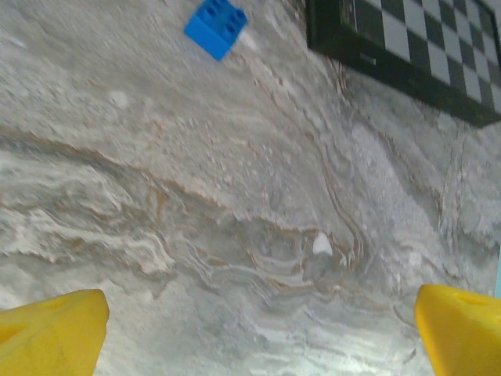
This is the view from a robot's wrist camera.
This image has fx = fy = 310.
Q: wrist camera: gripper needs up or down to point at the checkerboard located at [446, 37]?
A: In the picture, up.
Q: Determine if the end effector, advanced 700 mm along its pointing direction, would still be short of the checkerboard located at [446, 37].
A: no
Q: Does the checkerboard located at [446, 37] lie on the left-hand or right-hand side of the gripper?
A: Pretty sure it's right.
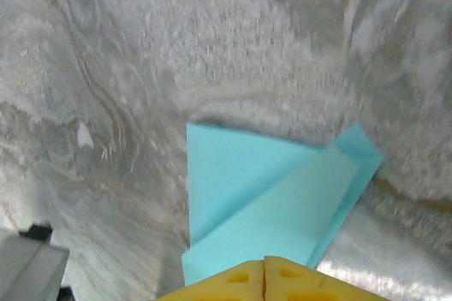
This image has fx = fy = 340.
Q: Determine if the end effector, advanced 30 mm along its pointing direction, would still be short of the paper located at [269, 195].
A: yes
